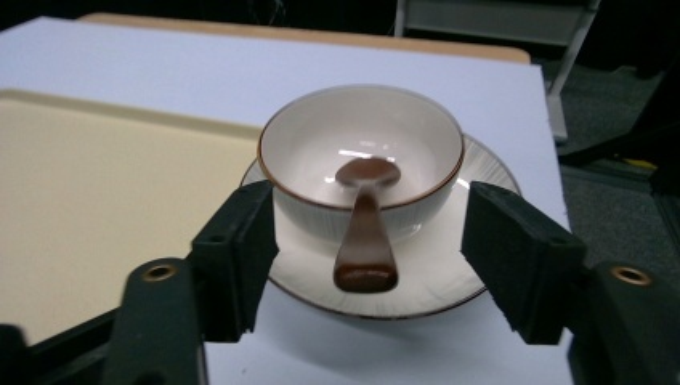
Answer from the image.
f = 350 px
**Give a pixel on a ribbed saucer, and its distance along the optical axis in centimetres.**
<448, 273>, 20.2 centimetres

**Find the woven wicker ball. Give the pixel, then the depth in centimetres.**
No woven wicker ball visible

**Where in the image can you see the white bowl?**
<361, 151>

